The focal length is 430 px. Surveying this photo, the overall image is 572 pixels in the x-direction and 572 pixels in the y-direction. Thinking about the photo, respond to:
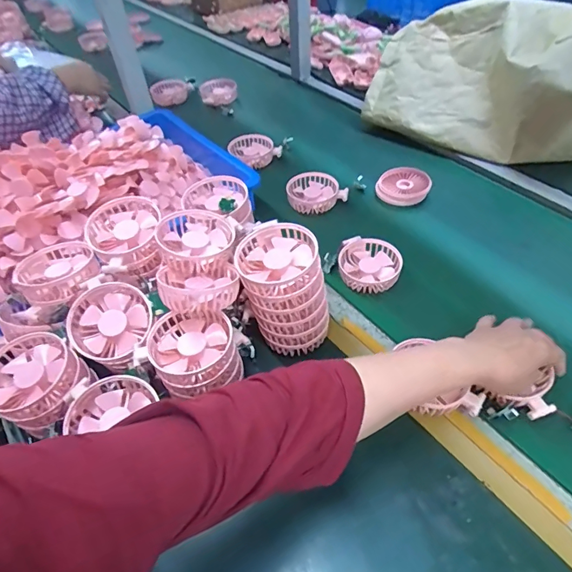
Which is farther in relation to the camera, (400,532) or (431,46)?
(431,46)

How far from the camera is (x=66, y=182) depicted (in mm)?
679

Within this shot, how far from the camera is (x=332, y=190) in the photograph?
76.6cm

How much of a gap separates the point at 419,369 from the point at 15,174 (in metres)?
0.679

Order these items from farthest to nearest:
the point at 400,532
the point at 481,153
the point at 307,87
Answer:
the point at 307,87
the point at 481,153
the point at 400,532

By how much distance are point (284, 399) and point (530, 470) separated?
0.926ft

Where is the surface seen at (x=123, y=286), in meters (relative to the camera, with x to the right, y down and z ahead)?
(-0.196, 0.000, 0.520)

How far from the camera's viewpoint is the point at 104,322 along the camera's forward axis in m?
0.502

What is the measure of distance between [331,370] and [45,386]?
0.310m

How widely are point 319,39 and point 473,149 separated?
63.9cm

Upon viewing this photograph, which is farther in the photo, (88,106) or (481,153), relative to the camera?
(88,106)

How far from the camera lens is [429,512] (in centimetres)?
41.5

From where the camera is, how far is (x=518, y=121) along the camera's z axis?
755 mm

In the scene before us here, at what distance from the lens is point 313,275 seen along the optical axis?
46.3cm

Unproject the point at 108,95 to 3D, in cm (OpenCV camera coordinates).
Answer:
(-47.2, -50.5, 114.3)

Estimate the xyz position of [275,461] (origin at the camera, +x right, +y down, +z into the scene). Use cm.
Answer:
(-0.7, 13.1, 32.0)

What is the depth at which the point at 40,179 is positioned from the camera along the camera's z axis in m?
0.690

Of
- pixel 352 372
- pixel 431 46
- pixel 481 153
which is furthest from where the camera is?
pixel 431 46

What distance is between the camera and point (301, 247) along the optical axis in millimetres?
486

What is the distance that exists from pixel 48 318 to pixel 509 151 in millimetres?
790

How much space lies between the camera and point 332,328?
1.833 ft

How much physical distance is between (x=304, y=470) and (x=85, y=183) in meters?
0.534

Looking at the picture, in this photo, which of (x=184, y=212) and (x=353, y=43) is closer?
(x=184, y=212)
